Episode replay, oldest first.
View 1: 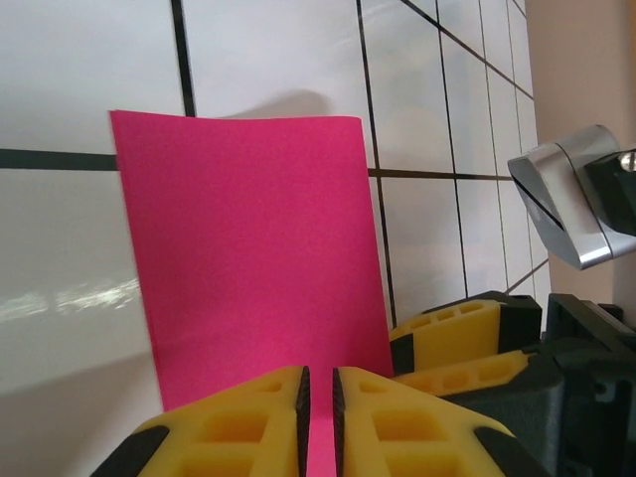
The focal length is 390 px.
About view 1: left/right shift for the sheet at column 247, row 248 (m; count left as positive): 0.023
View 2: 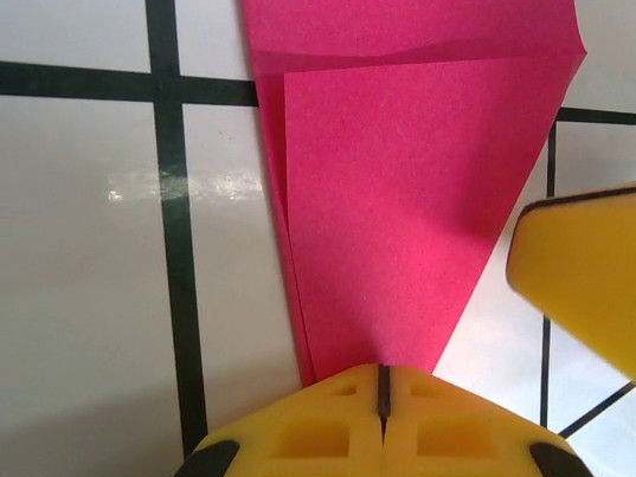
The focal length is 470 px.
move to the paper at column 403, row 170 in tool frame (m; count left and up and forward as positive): (-0.004, 0.040, 0.019)
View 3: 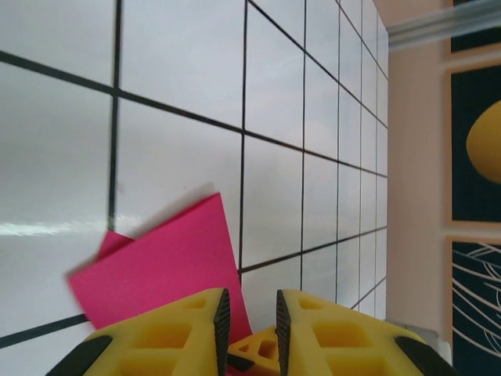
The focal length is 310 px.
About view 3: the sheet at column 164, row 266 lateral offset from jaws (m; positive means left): 0.047
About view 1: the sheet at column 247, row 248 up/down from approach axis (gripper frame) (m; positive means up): 0.014
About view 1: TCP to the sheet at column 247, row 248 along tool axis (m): 0.042
